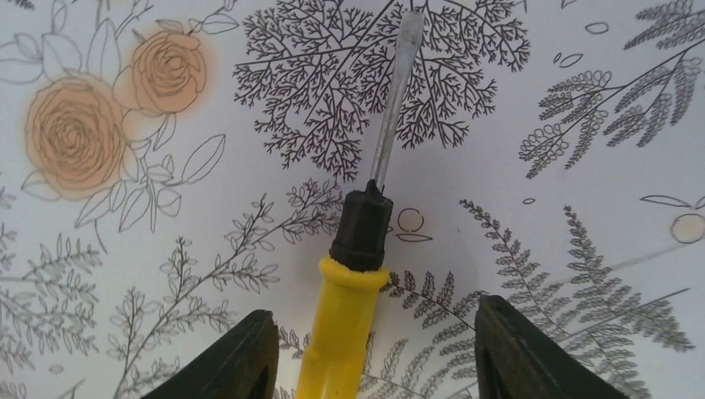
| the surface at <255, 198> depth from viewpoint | 11.2 cm. |
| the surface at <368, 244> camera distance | 9.4 cm. |
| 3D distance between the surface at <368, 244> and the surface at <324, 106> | 4.4 cm. |
